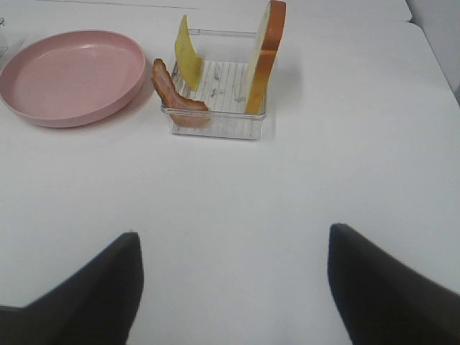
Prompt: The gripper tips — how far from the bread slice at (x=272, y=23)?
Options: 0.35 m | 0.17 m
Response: 0.35 m

